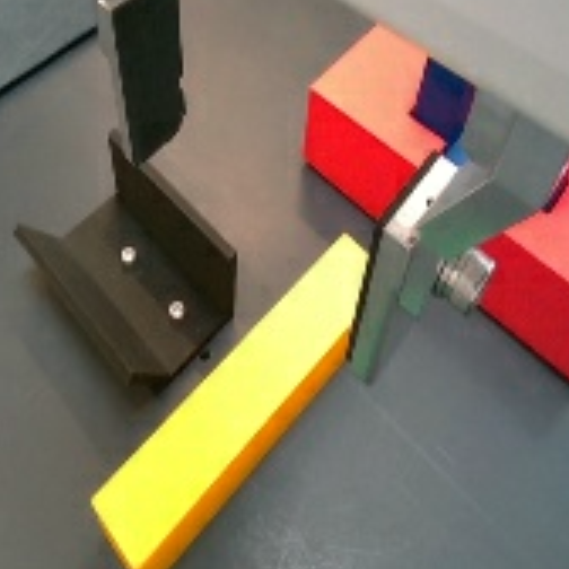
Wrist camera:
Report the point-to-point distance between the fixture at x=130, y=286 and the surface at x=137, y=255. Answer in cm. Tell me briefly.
The distance is about 2.0 centimeters.

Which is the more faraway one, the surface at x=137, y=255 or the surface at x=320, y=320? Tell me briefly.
The farther one is the surface at x=137, y=255.

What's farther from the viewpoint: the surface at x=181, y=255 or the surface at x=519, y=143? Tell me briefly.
I think the surface at x=181, y=255.

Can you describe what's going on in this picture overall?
A gripper's jaws reach in from the top of the view over a dark gray surface. A long yellow block lies near a black angled holder with two shiny screws, and red block-like shapes sit behind the jaw on the right.

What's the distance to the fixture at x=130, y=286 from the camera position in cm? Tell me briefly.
Roughly 35.1 centimeters.

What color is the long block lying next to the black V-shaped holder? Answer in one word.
Yellow

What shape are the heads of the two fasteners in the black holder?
Round

